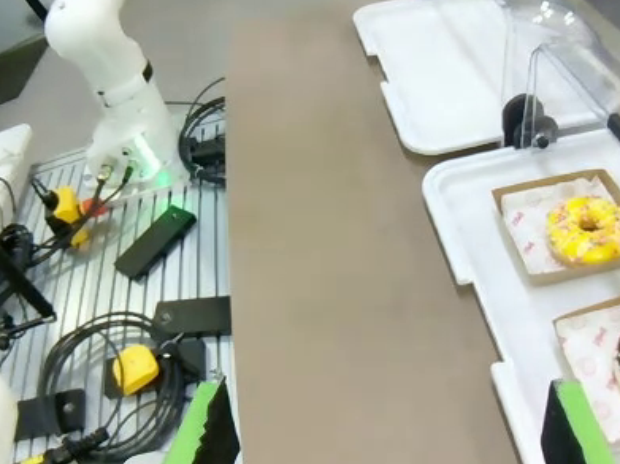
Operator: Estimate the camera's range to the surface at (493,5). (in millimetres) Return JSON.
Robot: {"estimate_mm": 967}
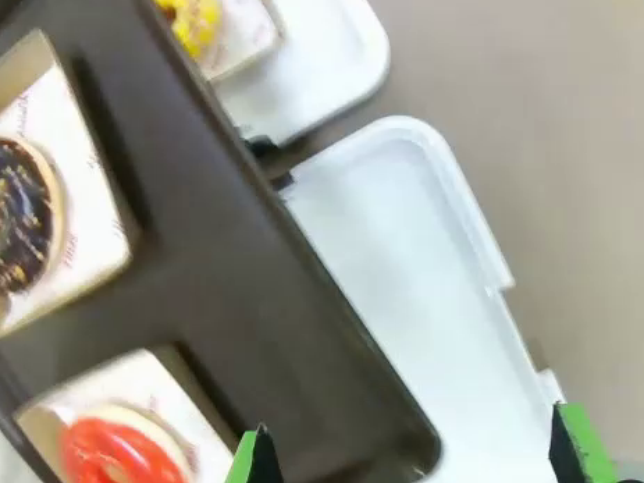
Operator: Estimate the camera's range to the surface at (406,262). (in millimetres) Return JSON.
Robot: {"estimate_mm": 446}
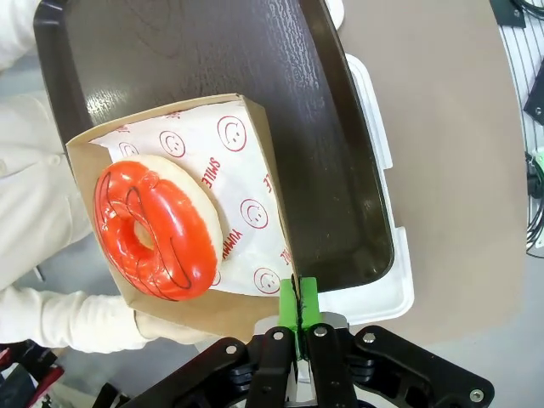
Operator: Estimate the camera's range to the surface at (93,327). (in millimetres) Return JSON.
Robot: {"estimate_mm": 384}
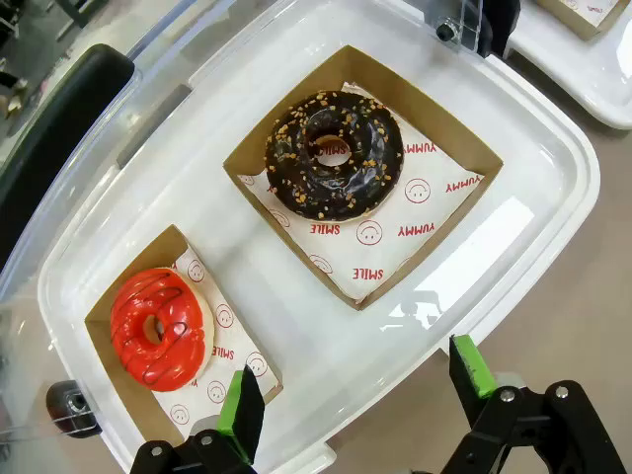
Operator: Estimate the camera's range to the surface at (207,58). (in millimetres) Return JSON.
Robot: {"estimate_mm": 286}
